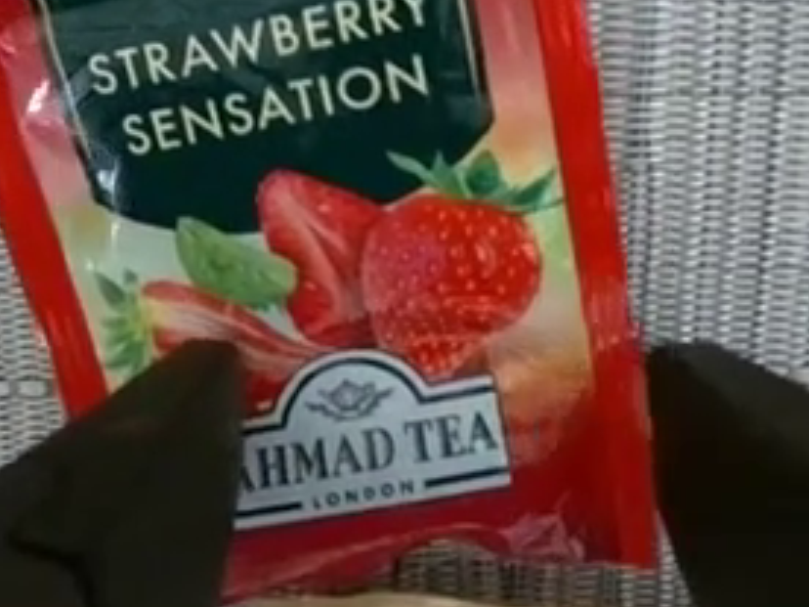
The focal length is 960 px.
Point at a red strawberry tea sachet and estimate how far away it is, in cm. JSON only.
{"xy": [276, 101], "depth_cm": 9.6}
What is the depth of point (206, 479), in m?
0.086
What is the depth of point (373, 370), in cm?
10.2
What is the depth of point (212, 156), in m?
0.097
